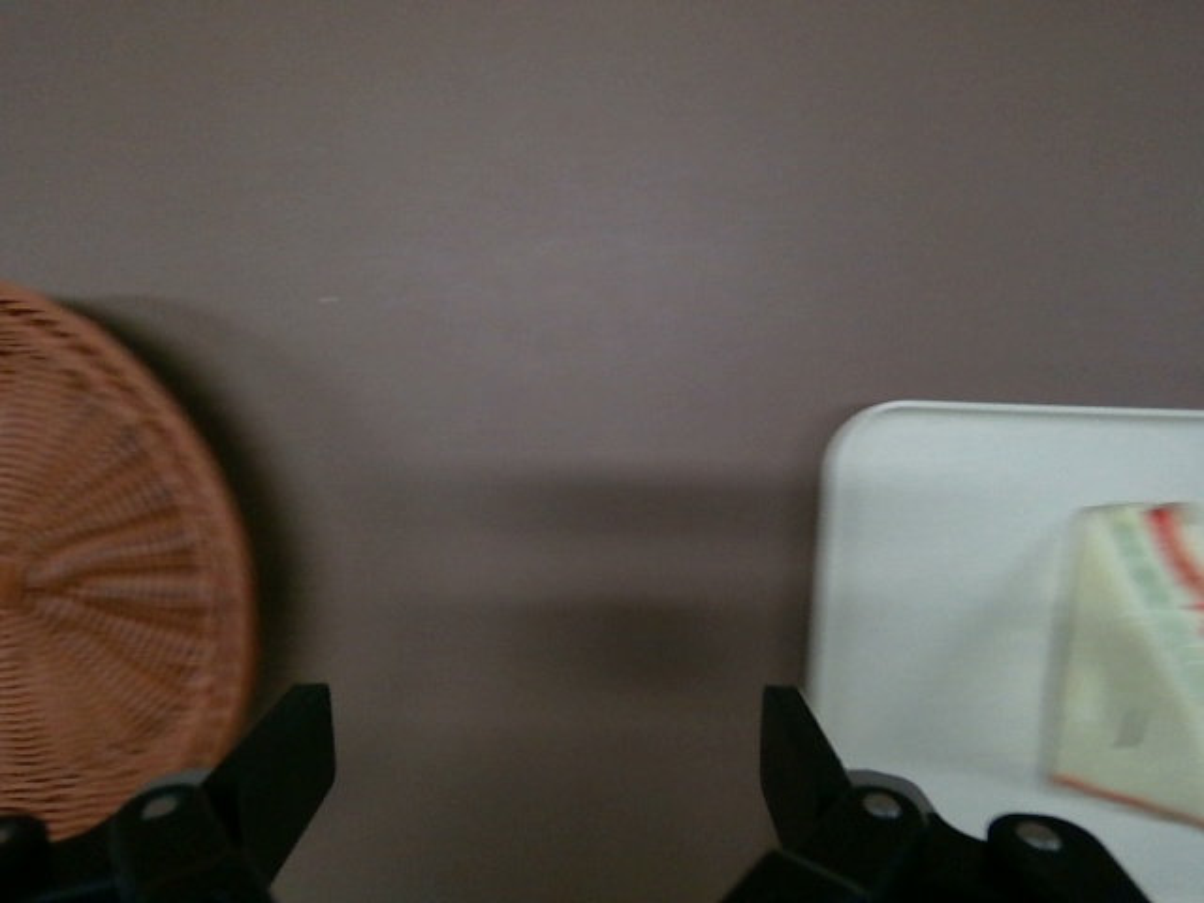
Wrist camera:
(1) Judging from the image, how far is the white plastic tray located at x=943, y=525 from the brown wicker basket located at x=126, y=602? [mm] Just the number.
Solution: 403
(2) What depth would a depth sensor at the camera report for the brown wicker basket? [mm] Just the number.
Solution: 357
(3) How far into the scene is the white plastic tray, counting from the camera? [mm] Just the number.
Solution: 357
